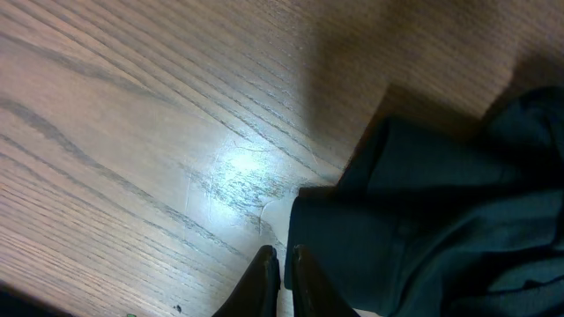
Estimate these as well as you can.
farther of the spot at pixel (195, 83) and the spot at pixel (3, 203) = The spot at pixel (3, 203)
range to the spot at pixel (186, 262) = 20.4 centimetres
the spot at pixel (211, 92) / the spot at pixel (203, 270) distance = 12.5 centimetres
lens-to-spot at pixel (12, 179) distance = 19.8 centimetres
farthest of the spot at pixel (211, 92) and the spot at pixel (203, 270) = The spot at pixel (203, 270)
